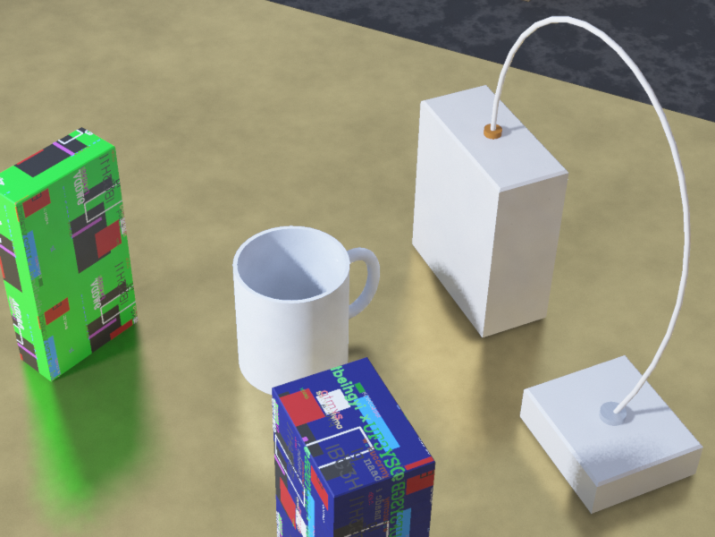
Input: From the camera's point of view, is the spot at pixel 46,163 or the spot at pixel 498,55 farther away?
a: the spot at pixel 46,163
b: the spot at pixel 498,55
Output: b
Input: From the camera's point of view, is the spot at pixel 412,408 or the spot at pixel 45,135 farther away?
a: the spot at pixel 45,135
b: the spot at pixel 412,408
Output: a
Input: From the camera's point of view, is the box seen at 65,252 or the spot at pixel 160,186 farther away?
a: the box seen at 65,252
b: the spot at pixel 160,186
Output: b
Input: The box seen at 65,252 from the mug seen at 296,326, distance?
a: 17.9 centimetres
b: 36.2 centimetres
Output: a
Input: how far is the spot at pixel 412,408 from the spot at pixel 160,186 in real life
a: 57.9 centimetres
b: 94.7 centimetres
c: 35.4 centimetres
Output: c
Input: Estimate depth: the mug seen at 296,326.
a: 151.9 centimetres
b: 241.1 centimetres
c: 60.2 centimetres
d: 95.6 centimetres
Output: d
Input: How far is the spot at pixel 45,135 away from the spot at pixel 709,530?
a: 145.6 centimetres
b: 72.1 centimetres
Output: b
